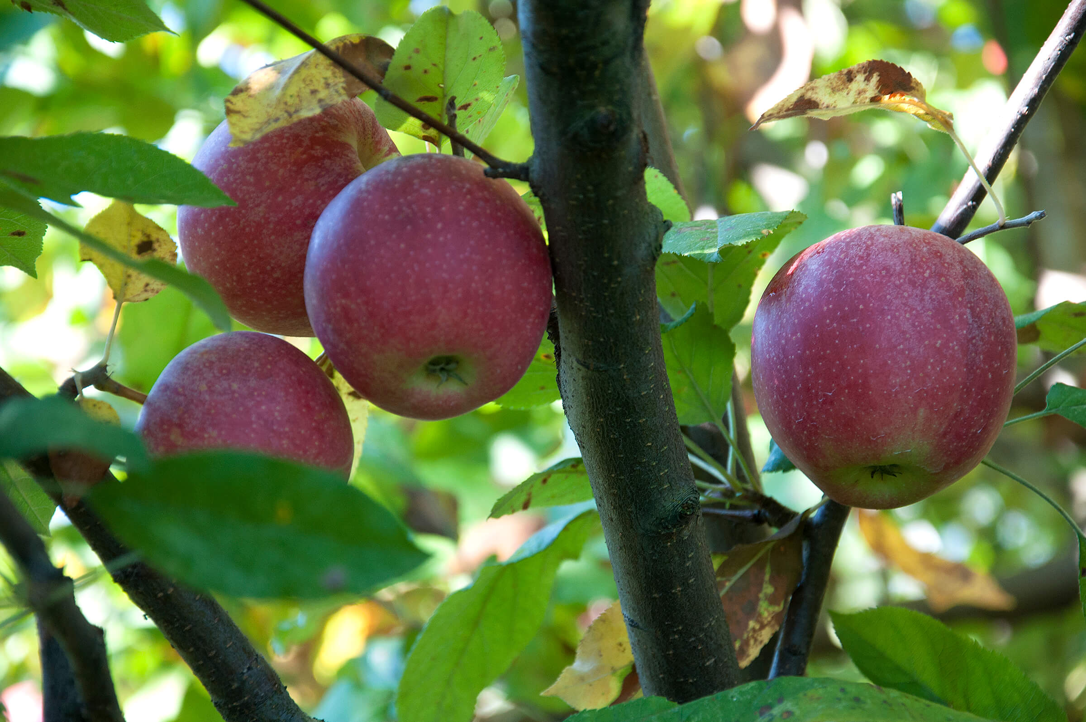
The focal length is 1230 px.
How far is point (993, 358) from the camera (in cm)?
34.0
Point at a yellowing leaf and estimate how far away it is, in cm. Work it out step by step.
Location: (860, 95)
Opposite edges: (758, 118), (947, 112)
Size in the image = √((947 - 758)² + (118 - 112)²) = 189 px
Real size ≈ 5.4 cm
Depth = focal length · real size / size in the image = 1230 · 5.4 / 189 = 35.1 cm
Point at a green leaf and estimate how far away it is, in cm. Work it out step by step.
Location: (256, 527)
Opposite edges: (90, 497), (426, 555)
Size in the image = √((426 - 90)² + (555 - 497)²) = 341 px
Real size ≈ 6.4 cm
Depth = focal length · real size / size in the image = 1230 · 6.4 / 341 = 23.1 cm
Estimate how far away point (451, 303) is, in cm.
28.0
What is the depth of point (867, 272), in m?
0.34
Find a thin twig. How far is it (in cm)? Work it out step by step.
Location: (808, 589)
Opposite edges: (784, 674), (832, 500)
Size in the image = √((832 - 784)² + (674 - 500)²) = 180 px
Real size ≈ 6.0 cm
Depth = focal length · real size / size in the image = 1230 · 6.0 / 180 = 41.0 cm
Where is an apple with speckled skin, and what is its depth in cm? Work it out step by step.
Location: (883, 363)
Opposite edges: (872, 507), (894, 226)
Size in the image = √((894 - 872)² + (507 - 226)²) = 282 px
Real size ≈ 7.8 cm
Depth = focal length · real size / size in the image = 1230 · 7.8 / 282 = 34.0 cm
